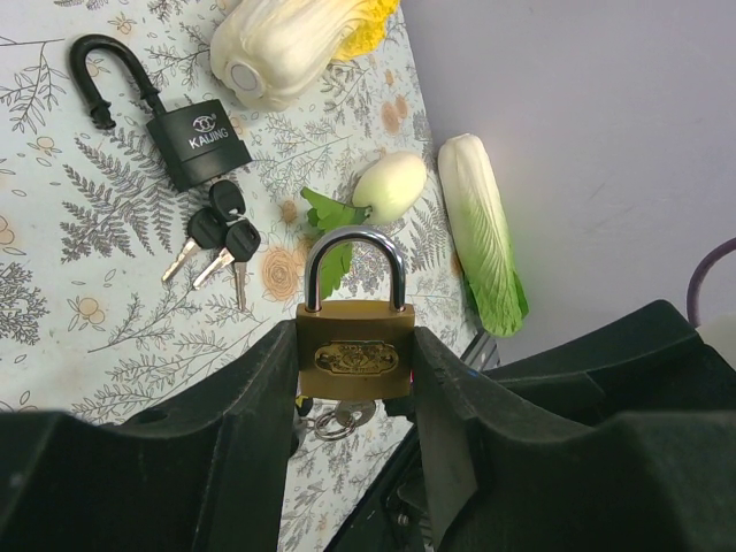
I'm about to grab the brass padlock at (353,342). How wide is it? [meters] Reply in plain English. The width across the brass padlock at (353,342) works out to 0.036 m.
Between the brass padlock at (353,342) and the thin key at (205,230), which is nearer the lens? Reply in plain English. Checking the thin key at (205,230) against the brass padlock at (353,342), the one with less depth is the brass padlock.
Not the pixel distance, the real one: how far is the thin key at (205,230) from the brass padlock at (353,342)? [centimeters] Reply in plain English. The thin key at (205,230) and the brass padlock at (353,342) sit about 20.9 cm from each other.
